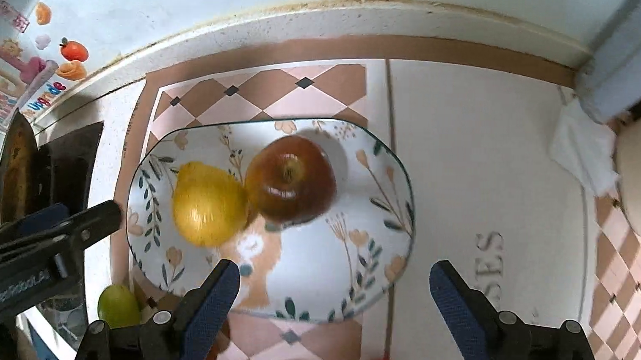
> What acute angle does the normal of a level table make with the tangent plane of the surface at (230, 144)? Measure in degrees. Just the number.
53
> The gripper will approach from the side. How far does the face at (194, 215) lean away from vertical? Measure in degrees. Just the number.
66
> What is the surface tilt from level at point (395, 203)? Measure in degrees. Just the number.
40
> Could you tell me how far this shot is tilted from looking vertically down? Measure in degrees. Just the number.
17
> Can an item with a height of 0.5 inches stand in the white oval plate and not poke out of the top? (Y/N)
Y
